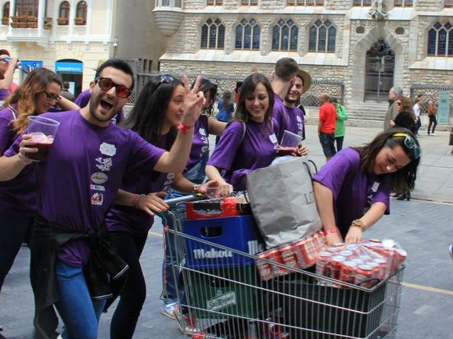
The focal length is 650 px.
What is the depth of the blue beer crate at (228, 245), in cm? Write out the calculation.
Opposite edges: (185, 251), (265, 244)
Actual span ≈ 38.4 cm
Span in pixels = sqrt((265 - 185)^2 + (251 - 244)^2) = 80 px
Distance from the camera = focal length * actual span / span in pixels = 650 * 38.4 / 80 = 312.0 cm
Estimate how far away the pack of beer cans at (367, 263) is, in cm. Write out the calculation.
Opposite edges: (316, 262), (405, 261)
Actual span ≈ 39.1 cm
Span in pixels = sqrt((405 - 316)^2 + (262 - 261)^2) = 89 px
Distance from the camera = focal length * actual span / span in pixels = 650 * 39.1 / 89 = 285.6 cm
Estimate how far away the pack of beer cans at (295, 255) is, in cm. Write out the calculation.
Opposite edges: (257, 270), (326, 245)
Actual span ≈ 33.2 cm
Span in pixels = sqrt((326 - 257)^2 + (270 - 245)^2) = 73 px
Distance from the camera = focal length * actual span / span in pixels = 650 * 33.2 / 73 = 295.6 cm
